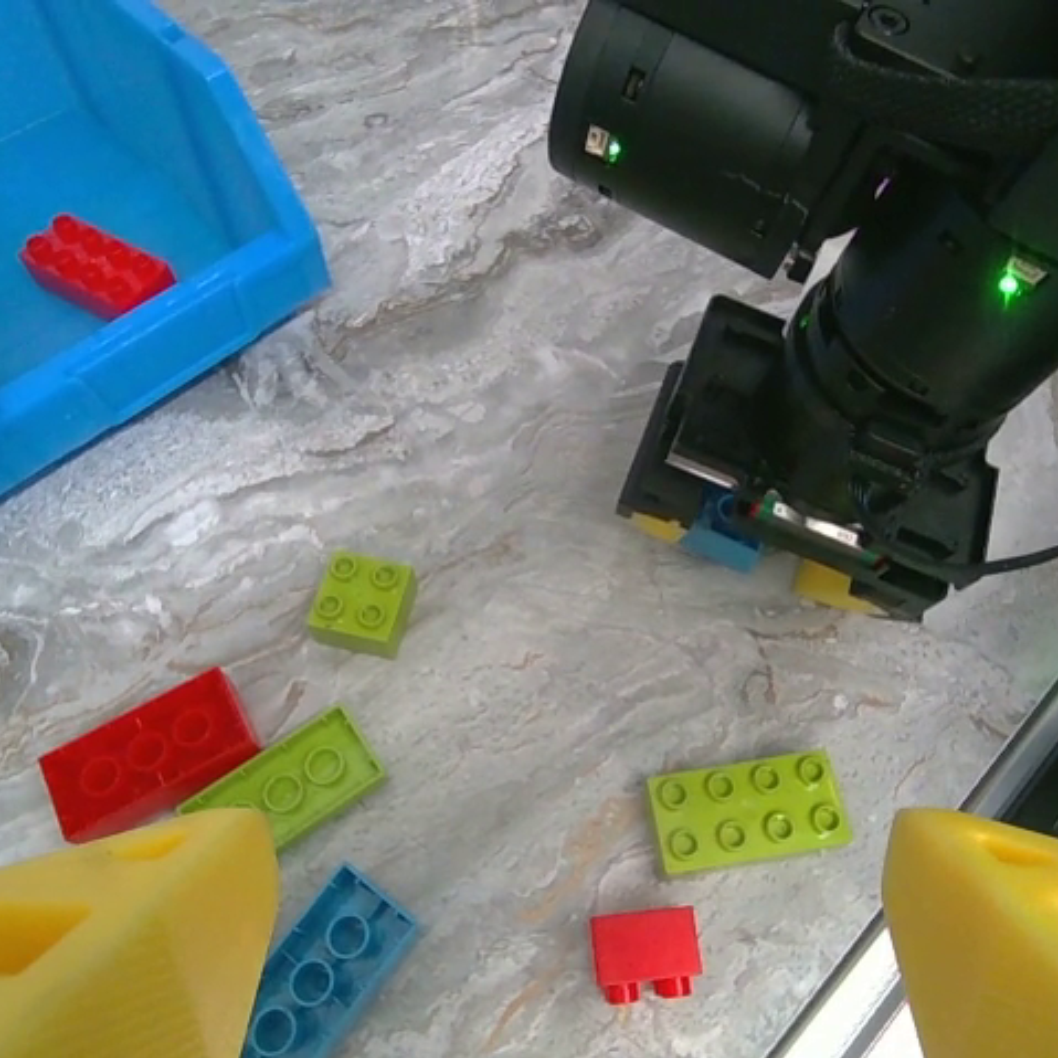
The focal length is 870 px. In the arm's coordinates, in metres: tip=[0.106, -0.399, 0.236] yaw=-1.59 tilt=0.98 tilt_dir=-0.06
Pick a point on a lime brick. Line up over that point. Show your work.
Lime brick: pixel (363, 606)
Going straight down, the gripper lands at: (545, 981)
Error right in the image ≈ -0.068 m
Error up in the image ≈ 0.121 m
Image right, in the arm's axes = (cos(yaw), sin(yaw)) = (cos(-1.59), sin(-1.59)) = (-0.019, -1.000)
Image up, in the arm's axes = (-sin(yaw), cos(yaw)) = (1.000, -0.019)
Move = error right * image right + error up * image up = -0.068 * (-0.019, -1.000) + 0.121 * (1.000, -0.019) = (0.122, 0.066) m
Goal = tip + move = (0.106, -0.399) + (0.122, 0.066) = (0.228, -0.333) m
Distance to move = sqrt(0.122^2 + 0.066^2) = 0.139 m
Lined up before moving (within 0.02 m)? 0.139 >= 0.02, so no
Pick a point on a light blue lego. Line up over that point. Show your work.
Light blue lego: pixel (332, 961)
Going straight down, the gripper lands at: (545, 981)
Error right in the image ≈ -0.065 m
Error up in the image ≈ 0.004 m
Image right, in the arm's axes = (cos(yaw), sin(yaw)) = (cos(-1.59), sin(-1.59)) = (-0.019, -1.000)
Image up, in the arm's axes = (-sin(yaw), cos(yaw)) = (1.000, -0.019)
Move = error right * image right + error up * image up = -0.065 * (-0.019, -1.000) + 0.004 * (1.000, -0.019) = (0.005, 0.065) m
Goal = tip + move = (0.106, -0.399) + (0.005, 0.065) = (0.111, -0.334) m
Distance to move = sqrt(0.005^2 + 0.065^2) = 0.065 m
Lined up before moving (within 0.02 m)? 0.065 >= 0.02, so no
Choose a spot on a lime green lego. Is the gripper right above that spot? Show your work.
Lime green lego: pixel (769, 807)
Going straight down, the gripper lands at: (545, 981)
Error right in the image ≈ 0.074 m
Error up in the image ≈ 0.051 m
Image right, in the arm's axes = (cos(yaw), sin(yaw)) = (cos(-1.59), sin(-1.59)) = (-0.019, -1.000)
Image up, in the arm's axes = (-sin(yaw), cos(yaw)) = (1.000, -0.019)
Move = error right * image right + error up * image up = 0.074 * (-0.019, -1.000) + 0.051 * (1.000, -0.019) = (0.050, -0.075) m
Goal = tip + move = (0.106, -0.399) + (0.050, -0.075) = (0.156, -0.474) m
Distance to move = sqrt(0.050^2 + (-0.075)^2) = 0.090 m
Lined up (within 0.02 m)? 0.090 >= 0.02, so no
